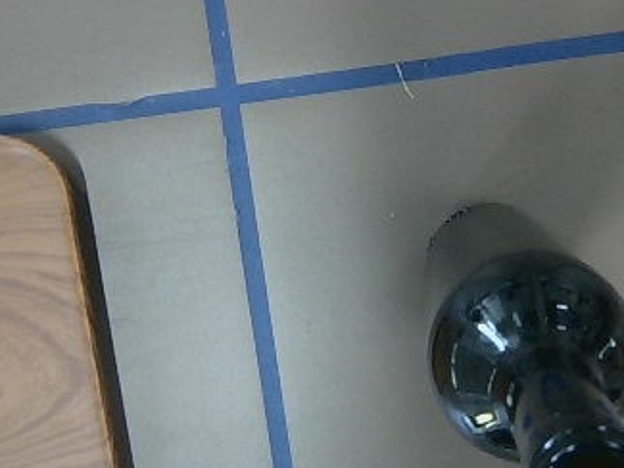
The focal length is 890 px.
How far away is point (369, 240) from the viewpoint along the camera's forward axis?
1.481ft

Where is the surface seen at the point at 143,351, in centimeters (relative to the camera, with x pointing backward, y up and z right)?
(-47.3, -6.0, -8.6)

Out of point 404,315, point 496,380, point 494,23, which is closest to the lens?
point 496,380

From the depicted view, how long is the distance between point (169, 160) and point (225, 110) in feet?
0.124

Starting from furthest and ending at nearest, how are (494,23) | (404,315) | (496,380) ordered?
(404,315), (494,23), (496,380)

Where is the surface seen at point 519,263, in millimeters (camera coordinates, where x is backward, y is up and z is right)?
(-296, -10, 70)

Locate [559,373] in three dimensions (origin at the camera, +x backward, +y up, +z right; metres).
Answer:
(-0.252, -0.040, 0.071)

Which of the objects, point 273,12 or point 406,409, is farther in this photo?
point 406,409

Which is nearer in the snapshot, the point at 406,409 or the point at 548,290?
the point at 548,290

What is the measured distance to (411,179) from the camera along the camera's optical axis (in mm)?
443

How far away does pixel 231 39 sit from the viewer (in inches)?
17.32

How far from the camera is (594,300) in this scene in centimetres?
28.8

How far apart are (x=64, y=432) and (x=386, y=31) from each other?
0.870 ft

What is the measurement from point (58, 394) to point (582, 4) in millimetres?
331

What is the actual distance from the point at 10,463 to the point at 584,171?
1.092 feet

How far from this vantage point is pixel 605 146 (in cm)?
43.1

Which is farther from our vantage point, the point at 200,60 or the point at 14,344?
the point at 14,344

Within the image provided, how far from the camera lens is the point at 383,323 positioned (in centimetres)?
45.8

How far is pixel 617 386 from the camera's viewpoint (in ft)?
0.929

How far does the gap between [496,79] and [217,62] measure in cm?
13.8

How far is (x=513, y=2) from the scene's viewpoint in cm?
42.3

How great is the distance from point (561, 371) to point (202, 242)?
0.244m

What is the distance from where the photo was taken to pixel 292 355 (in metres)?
0.466
